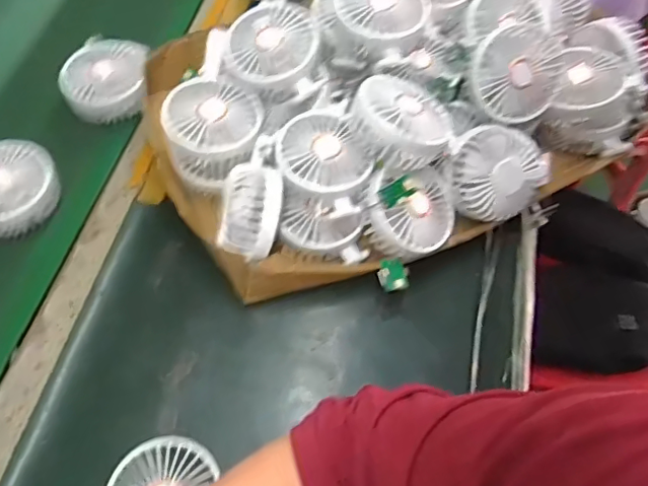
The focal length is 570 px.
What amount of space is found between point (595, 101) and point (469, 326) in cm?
24.3

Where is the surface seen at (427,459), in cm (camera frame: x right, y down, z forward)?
(5.8, 12.2, 31.8)

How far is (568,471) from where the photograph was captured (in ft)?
0.73

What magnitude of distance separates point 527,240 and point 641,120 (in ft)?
0.57

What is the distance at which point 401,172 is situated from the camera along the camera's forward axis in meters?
0.49

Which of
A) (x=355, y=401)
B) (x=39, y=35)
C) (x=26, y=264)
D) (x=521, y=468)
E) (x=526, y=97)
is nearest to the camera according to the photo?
(x=521, y=468)

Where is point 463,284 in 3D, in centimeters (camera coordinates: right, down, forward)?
(13.3, 4.0, 53.7)

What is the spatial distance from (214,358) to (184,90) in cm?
24.7

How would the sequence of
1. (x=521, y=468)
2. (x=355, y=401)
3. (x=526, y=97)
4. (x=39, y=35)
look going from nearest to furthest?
(x=521, y=468) → (x=355, y=401) → (x=526, y=97) → (x=39, y=35)

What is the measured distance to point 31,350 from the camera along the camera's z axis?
0.49 metres

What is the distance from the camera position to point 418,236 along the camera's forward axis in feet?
1.64

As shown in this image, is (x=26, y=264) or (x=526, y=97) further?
(x=26, y=264)

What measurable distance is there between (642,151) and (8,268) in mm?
1067

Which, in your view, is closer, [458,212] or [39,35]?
[458,212]

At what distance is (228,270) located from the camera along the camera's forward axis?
0.50m

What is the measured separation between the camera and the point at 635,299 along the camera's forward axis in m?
0.77

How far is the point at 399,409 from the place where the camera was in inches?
14.91

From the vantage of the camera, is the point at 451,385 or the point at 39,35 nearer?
the point at 451,385

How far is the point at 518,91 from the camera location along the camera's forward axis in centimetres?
52.3

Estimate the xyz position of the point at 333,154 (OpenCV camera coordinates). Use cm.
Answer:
(0.8, -7.9, 50.3)

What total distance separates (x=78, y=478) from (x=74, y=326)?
128 millimetres

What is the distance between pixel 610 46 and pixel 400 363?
0.39 metres

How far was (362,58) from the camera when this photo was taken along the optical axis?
56.4cm
